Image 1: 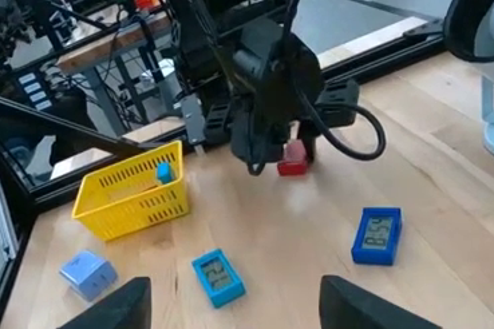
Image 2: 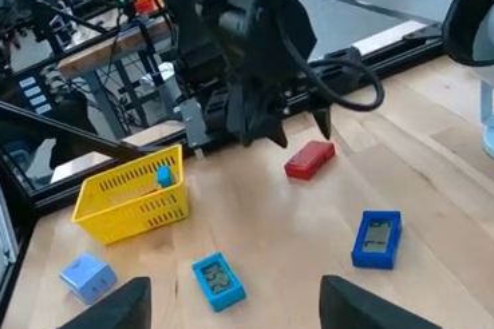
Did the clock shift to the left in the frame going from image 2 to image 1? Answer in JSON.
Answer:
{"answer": "no"}
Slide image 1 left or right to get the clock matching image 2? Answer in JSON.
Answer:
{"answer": "left"}
